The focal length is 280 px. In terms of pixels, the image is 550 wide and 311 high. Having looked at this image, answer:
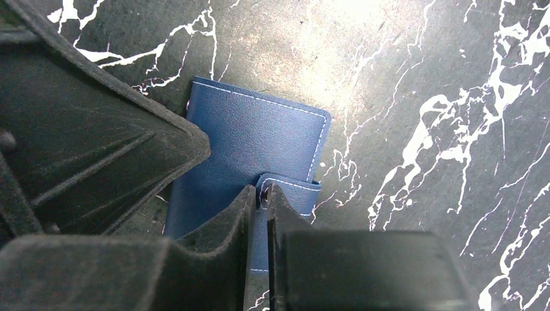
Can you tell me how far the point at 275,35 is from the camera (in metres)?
0.152

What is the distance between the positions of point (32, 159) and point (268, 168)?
0.102 metres

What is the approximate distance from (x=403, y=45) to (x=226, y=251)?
6.32 inches

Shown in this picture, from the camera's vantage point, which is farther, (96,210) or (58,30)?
(58,30)

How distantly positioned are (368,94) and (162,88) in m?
0.119

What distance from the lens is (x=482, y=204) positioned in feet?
0.684

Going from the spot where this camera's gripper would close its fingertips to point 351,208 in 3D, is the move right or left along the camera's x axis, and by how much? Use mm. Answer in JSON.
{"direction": "right", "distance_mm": 59}

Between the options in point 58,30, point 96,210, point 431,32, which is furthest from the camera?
point 431,32

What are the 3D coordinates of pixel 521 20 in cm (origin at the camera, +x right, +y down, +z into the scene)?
(15.4, -8.6, 17.4)

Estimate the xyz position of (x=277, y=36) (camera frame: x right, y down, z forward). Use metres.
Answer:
(0.001, -0.066, 0.153)

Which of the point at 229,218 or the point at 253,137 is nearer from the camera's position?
the point at 229,218

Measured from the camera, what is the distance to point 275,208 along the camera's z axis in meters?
0.105

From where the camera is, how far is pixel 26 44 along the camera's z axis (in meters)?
0.068

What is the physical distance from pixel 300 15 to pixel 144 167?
0.112m

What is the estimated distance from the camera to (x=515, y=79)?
18.5cm

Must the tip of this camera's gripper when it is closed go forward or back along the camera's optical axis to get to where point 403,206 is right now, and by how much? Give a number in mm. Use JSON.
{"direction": "forward", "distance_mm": 47}

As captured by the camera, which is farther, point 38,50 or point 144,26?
point 144,26

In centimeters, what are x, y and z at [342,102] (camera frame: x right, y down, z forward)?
(4.0, -3.3, 16.9)

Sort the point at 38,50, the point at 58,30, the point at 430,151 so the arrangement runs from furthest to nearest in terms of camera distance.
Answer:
the point at 430,151 > the point at 58,30 > the point at 38,50

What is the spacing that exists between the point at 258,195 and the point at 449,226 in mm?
154

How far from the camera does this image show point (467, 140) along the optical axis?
0.627ft

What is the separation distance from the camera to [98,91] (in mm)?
88

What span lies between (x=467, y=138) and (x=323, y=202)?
109 millimetres

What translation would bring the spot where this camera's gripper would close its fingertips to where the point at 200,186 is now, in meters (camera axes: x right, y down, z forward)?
(-0.033, -0.002, 0.004)

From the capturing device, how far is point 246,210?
10.5cm

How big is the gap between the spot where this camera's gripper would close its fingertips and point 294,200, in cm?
2.3

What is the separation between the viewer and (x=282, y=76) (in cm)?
15.9
